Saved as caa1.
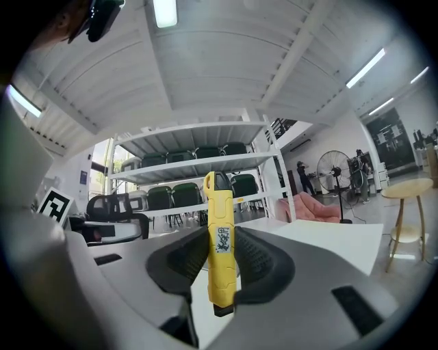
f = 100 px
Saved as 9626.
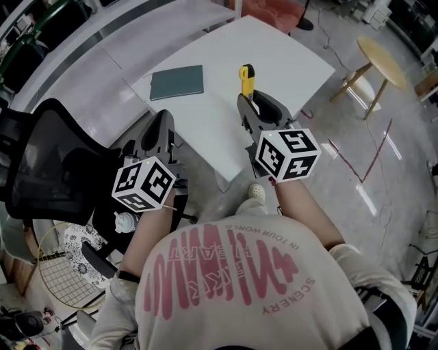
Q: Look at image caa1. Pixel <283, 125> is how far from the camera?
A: 434 cm
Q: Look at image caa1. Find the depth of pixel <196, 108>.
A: 180 cm
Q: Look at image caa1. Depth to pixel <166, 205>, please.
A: 104 cm
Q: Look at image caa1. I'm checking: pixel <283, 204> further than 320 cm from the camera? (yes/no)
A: No
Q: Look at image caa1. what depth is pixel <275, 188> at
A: 158 cm
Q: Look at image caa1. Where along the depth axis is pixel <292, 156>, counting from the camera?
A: 485 cm
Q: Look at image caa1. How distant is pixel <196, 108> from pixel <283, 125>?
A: 448 cm
